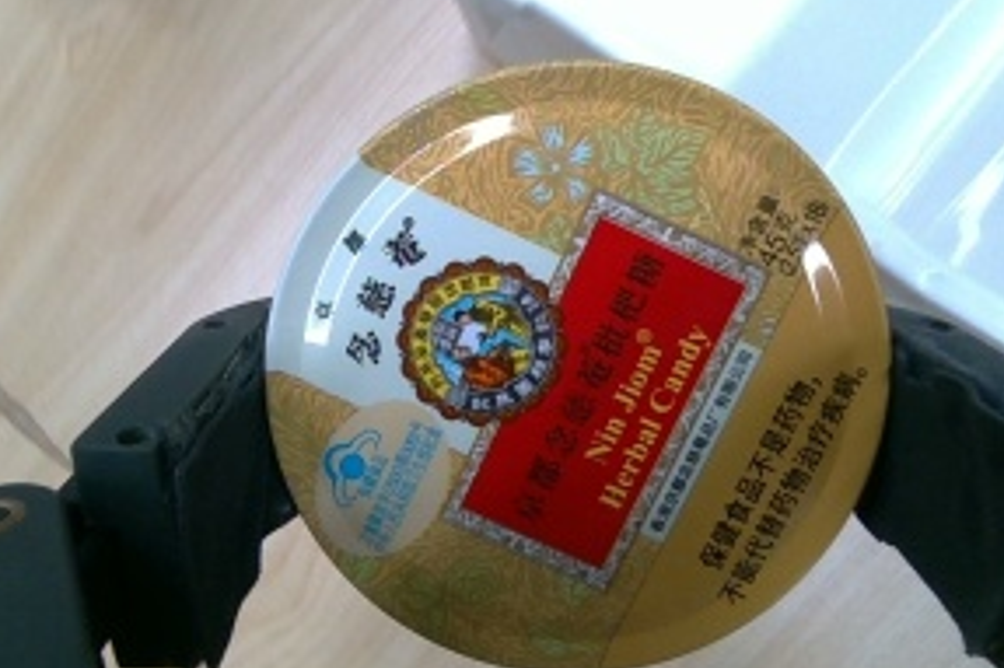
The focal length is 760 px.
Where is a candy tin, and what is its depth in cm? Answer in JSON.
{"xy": [575, 354], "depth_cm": 8.3}
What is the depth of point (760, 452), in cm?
8.4
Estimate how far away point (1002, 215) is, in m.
0.248
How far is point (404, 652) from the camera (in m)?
0.281
